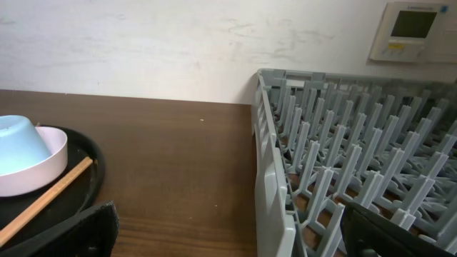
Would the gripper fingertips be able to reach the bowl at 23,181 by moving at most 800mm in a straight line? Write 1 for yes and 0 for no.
1
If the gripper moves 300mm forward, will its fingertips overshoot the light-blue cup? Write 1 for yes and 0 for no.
1
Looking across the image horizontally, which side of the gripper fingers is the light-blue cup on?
Left
